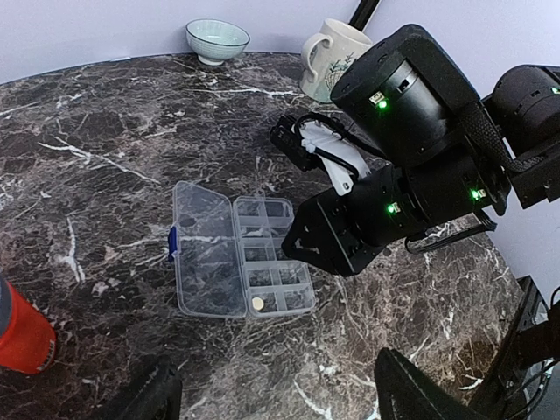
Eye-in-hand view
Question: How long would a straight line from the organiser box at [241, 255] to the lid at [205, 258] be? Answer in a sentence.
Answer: My estimate is 3.8cm.

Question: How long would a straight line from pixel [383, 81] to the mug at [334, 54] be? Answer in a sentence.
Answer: My estimate is 36.8cm.

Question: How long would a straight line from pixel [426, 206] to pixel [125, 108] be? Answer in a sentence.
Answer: My estimate is 37.3cm.

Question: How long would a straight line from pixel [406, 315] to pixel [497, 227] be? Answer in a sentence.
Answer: My estimate is 39.7cm.

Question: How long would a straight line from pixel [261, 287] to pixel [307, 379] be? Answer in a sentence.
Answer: My estimate is 10.0cm.

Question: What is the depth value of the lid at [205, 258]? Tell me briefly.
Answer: Approximately 28.2cm.

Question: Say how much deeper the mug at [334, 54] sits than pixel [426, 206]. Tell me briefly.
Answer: About 26.2cm further away.

